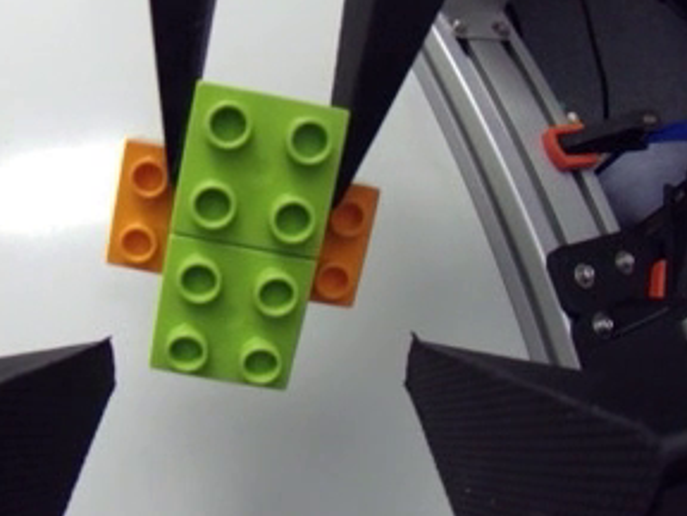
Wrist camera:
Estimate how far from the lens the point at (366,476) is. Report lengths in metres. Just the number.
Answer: 0.251
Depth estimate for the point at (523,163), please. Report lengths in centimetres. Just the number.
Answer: 31.5
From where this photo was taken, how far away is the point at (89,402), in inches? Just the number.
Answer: 4.0
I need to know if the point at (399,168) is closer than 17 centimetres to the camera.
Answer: nope
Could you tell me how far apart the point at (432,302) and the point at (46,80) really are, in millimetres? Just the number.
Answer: 261
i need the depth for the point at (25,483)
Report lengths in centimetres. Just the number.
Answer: 7.0
